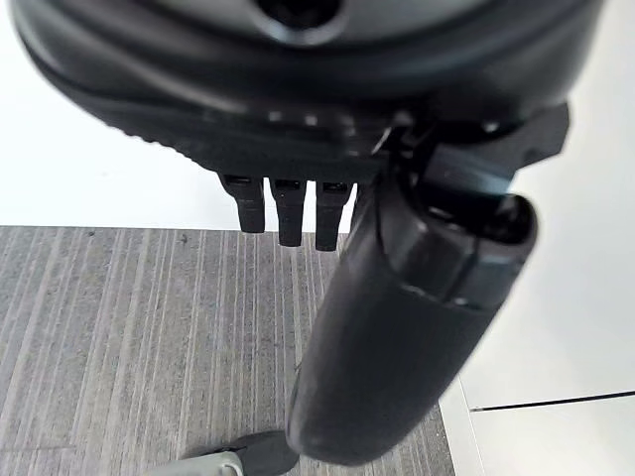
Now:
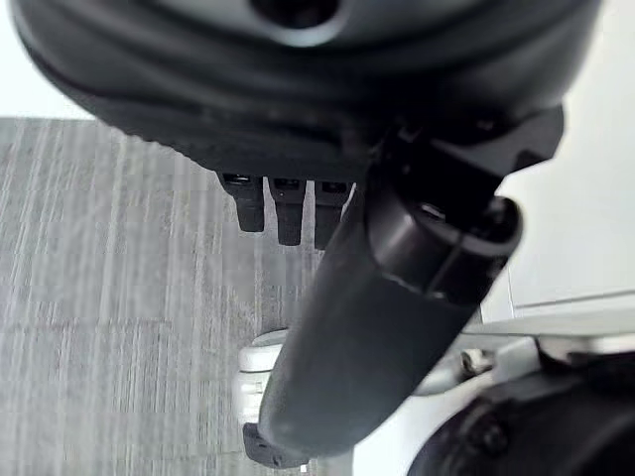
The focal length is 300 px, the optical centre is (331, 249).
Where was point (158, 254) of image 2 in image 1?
[73, 365]
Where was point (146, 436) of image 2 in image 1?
out of view
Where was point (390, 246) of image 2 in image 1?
moved
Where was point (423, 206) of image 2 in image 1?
on the gripper
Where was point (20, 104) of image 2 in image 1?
out of view
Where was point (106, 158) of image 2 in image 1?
[36, 261]
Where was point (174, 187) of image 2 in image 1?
[104, 289]
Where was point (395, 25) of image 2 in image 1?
on the gripper
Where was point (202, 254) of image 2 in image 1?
[125, 362]
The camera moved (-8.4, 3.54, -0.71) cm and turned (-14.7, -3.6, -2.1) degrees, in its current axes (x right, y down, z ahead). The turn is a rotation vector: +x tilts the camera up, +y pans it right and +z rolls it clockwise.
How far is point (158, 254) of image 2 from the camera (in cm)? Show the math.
In image 1: (73, 365)
Lens distortion: small
With the camera's turn undone = (73, 365) rotated by (14.7, 3.6, 2.1) degrees = (115, 271)
Shift in x = 115 - 158 = -43 px
Pixels from centre = 115 - 331 = -216 px
Depth = (focal length * move right - pixels from centre * move ahead) / shift = (300 * (-8.4) - (-216) * (-0.71)) / (-43) = (-2520 - 153.36) / (-43) = -2673.36 / (-43) = 62.2 cm
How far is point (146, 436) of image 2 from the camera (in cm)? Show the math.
In image 1: out of view, so can't triangulate
Estimated depth ≈ 53.2 cm
